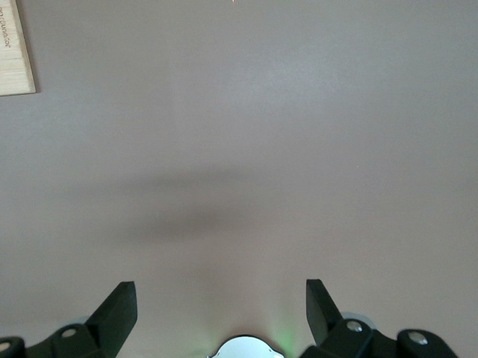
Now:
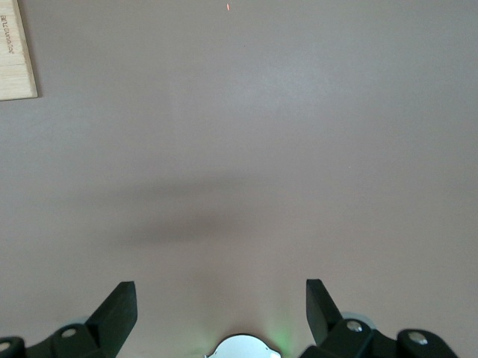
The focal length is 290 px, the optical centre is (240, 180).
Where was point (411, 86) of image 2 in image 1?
[422, 83]
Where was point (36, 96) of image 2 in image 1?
[34, 92]
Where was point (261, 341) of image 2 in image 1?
[264, 342]
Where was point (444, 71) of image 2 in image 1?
[457, 67]
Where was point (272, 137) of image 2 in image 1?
[278, 135]
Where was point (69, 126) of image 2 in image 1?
[69, 122]
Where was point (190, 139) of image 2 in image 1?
[192, 136]
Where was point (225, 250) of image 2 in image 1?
[229, 251]
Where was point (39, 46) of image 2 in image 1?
[37, 39]
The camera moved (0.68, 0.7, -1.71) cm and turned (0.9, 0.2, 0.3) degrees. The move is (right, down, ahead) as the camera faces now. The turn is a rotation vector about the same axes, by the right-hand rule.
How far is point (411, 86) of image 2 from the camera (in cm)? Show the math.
In image 1: (422, 83)
Lens distortion: small
Without the rotation = (422, 83) rotated by (-0.9, -0.2, -0.3) degrees = (419, 87)
Disparity in x = 419 - 411 = 8 px, too small to triangulate
Depth by eye ≈ 58.9 cm
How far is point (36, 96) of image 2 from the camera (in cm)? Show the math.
In image 1: (34, 92)
Lens distortion: small
Without the rotation = (34, 92) rotated by (-0.9, -0.2, -0.3) degrees = (33, 98)
Disparity in x = 33 - 36 = -3 px, too small to triangulate
Depth by eye ≈ 60.4 cm
